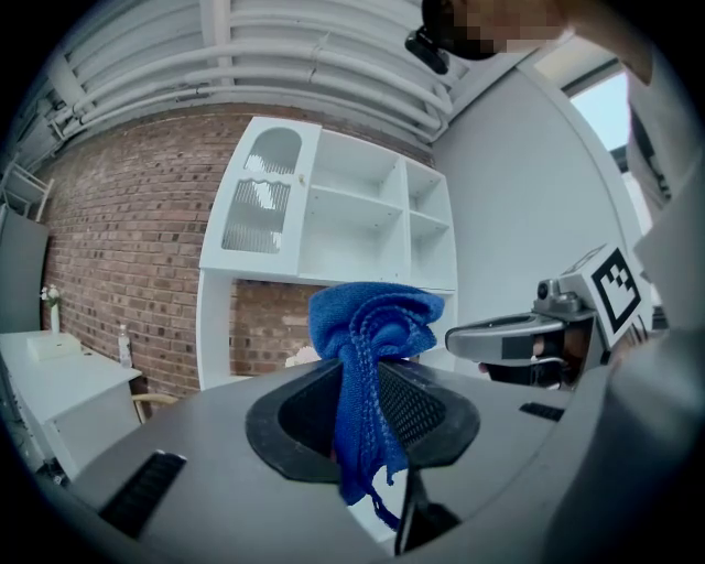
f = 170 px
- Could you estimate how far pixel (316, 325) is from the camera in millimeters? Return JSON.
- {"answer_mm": 113}
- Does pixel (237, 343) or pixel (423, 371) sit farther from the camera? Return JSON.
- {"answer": "pixel (237, 343)"}
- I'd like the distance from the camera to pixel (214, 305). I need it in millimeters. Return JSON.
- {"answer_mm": 453}
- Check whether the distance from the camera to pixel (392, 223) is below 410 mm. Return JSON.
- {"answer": false}
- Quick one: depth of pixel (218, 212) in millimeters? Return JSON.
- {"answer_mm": 396}
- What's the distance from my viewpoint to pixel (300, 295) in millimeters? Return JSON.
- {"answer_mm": 762}
